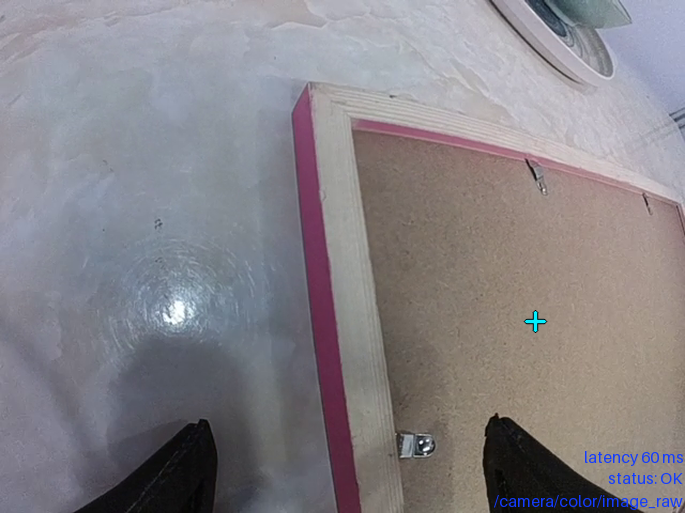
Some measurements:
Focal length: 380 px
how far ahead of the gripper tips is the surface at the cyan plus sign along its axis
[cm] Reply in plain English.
Close to 5.8 cm.
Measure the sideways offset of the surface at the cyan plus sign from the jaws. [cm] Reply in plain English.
For the surface at the cyan plus sign: 8.2 cm right.
